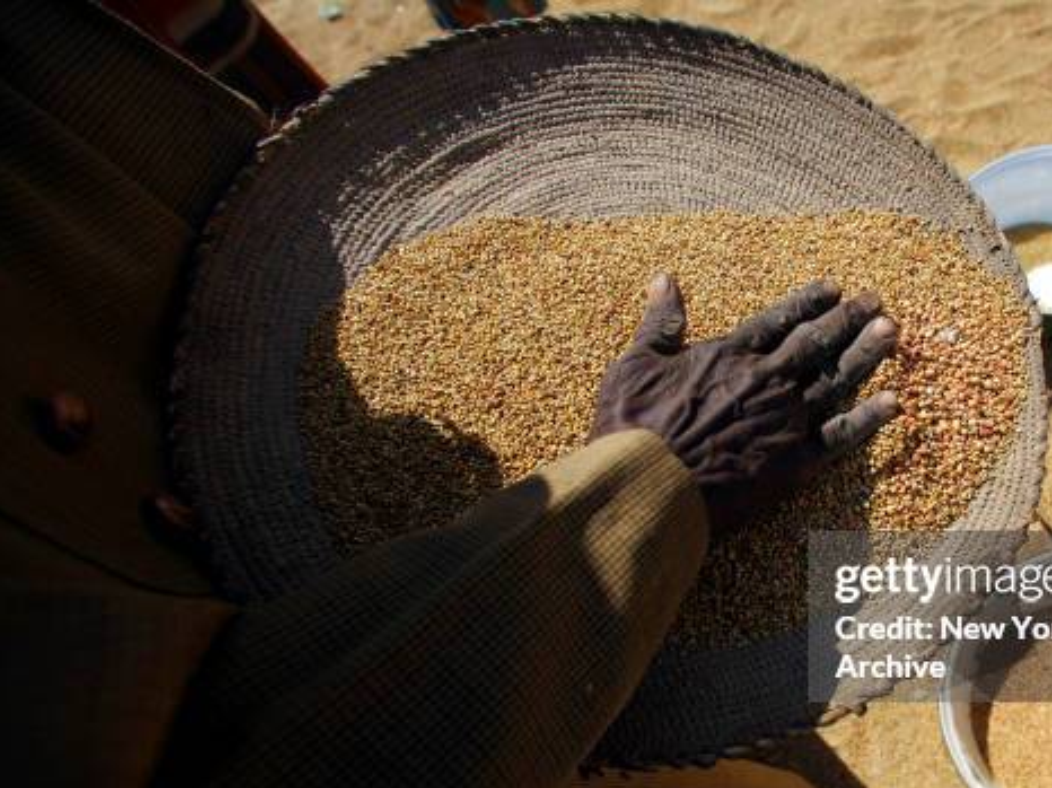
the woven winnowing basket depth - 0.67 m.
the woven winnowing basket breadth - 0.50 m.
